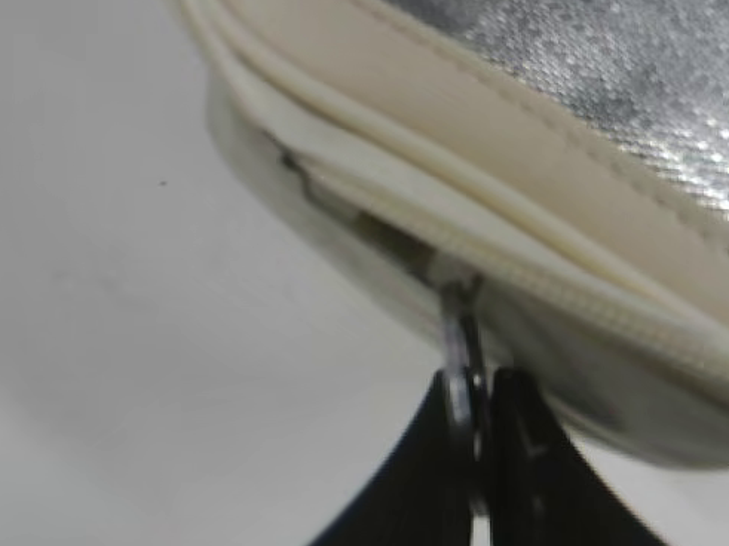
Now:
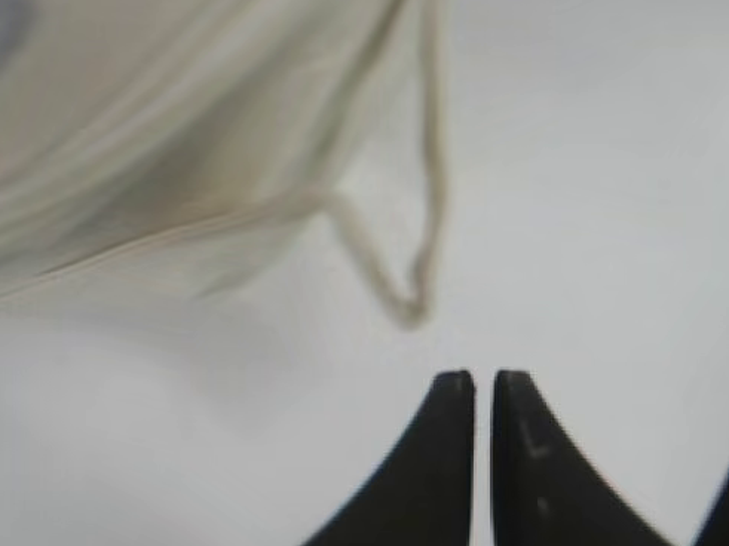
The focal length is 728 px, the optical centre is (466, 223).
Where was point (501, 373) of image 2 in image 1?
on the gripper
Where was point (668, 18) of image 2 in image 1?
out of view
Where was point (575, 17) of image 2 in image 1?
out of view
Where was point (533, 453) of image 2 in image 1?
on the gripper
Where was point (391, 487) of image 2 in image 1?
on the gripper
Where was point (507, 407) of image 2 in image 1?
on the gripper
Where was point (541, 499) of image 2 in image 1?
on the gripper
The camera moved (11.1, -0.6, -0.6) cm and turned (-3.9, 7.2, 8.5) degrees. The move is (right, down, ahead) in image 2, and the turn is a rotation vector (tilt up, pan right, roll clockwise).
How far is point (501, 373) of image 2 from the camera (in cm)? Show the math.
Match in image 1: it moves with the camera, so can't triangulate
Depth by eye: about 11.7 cm
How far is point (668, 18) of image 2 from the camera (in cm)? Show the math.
Match in image 1: out of view, so can't triangulate
Depth by eye: about 27.7 cm
